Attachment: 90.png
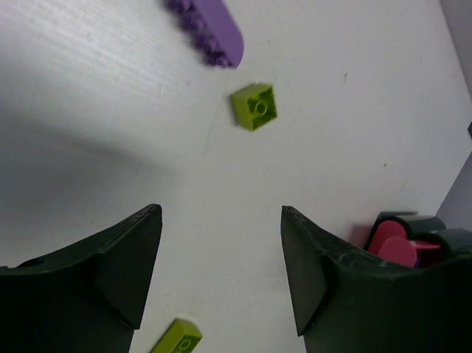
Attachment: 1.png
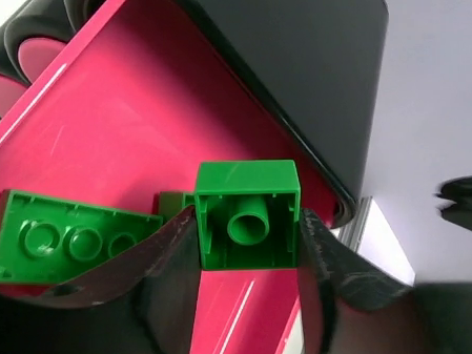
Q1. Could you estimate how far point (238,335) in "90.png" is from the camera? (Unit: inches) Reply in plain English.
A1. About 16.1 inches.

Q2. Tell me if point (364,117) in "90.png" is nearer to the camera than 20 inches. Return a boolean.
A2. True

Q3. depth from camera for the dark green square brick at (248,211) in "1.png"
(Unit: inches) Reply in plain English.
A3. Roughly 5.1 inches from the viewpoint.

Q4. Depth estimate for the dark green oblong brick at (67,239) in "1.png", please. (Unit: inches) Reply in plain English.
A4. Approximately 6.2 inches.

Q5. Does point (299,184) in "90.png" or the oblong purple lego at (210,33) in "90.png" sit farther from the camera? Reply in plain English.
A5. Point (299,184) in "90.png" sits farther back.

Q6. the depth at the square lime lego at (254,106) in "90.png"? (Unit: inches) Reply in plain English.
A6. The depth is 9.9 inches.

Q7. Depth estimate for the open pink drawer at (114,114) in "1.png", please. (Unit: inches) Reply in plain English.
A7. Around 7.3 inches.

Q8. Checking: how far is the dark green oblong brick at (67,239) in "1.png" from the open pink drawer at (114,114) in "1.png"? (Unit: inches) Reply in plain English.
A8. Looks like 2.3 inches.

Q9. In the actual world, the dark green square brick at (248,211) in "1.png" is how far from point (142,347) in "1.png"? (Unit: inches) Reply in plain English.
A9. Somewhere around 2.4 inches.

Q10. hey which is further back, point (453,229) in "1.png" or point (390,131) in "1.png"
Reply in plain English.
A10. I think point (453,229) in "1.png".

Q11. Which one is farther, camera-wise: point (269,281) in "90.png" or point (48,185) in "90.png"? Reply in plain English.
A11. The more distant is point (269,281) in "90.png".

